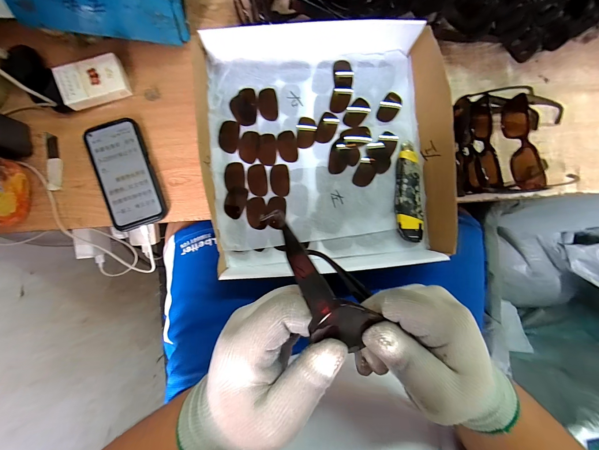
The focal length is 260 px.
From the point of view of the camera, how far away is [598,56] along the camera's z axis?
456 millimetres

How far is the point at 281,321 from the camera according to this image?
15.1cm

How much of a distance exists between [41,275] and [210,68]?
543 millimetres

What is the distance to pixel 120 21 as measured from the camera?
35.4 centimetres

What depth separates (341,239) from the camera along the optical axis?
1.370ft

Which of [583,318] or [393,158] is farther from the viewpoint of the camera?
[583,318]

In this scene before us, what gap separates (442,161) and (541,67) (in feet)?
0.934

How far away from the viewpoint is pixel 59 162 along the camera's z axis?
1.351 feet

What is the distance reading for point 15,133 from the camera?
39.2 cm

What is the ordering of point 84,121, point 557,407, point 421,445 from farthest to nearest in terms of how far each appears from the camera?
point 557,407 > point 84,121 > point 421,445

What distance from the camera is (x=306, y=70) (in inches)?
16.27

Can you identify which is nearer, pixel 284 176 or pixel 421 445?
pixel 421 445

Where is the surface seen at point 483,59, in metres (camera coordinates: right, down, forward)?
(0.321, -0.287, 0.450)

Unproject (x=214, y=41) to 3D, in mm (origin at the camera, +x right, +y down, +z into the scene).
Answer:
(-121, -262, 369)

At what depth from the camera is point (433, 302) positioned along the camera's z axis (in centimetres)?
16.9

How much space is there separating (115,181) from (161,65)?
7.98 inches

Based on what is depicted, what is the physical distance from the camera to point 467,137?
409 millimetres

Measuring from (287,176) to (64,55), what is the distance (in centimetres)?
38.7

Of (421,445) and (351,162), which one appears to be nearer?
(421,445)

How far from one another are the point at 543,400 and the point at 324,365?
2.211 feet

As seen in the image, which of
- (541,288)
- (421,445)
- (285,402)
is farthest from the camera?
(541,288)

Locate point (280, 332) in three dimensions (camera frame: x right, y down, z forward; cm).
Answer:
(-1.1, 6.3, 15.1)

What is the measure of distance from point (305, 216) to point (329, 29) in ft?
0.981
